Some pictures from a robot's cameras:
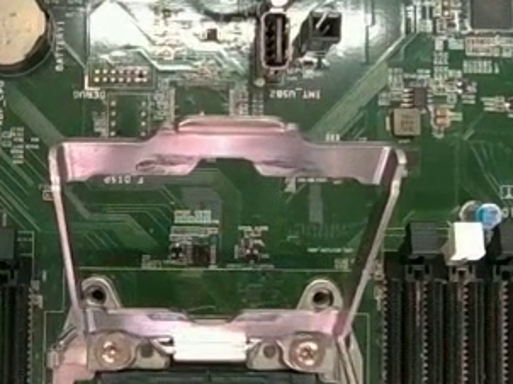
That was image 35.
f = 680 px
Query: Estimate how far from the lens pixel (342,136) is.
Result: About 17.4 cm from the camera.
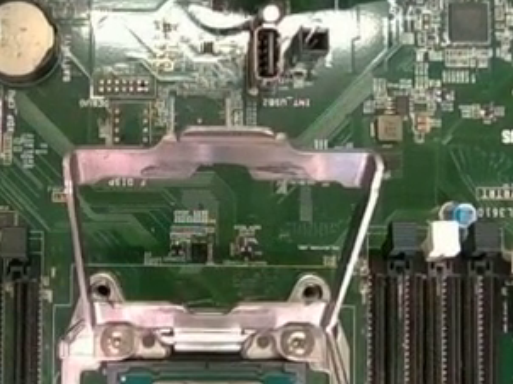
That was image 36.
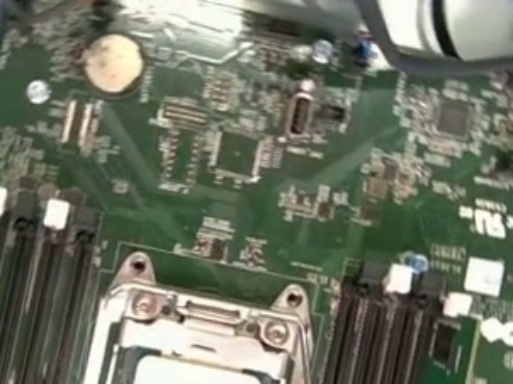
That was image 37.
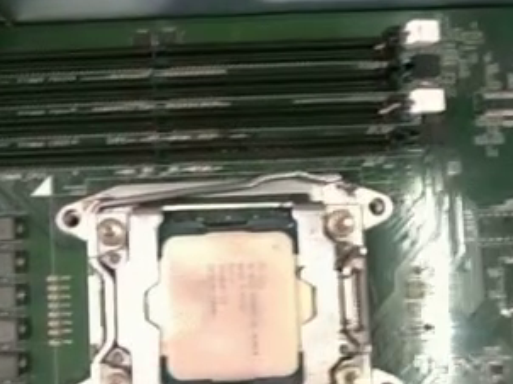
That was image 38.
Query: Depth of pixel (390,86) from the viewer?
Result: It's about 21.4 cm away.
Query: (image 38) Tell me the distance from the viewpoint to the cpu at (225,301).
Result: I'd say 19.8 cm.
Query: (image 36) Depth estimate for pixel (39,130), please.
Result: Estimated at 17.5 cm.
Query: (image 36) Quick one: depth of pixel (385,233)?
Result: Looks like 18.5 cm.
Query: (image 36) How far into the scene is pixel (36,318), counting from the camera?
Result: 16.9 cm.
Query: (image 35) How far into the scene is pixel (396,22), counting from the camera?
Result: Close to 17.8 cm.
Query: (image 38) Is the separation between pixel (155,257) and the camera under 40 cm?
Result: Yep.
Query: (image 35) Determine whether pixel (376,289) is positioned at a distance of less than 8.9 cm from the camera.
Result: Nope.
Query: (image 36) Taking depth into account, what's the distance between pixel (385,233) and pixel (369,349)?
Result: 3.1 cm or so.
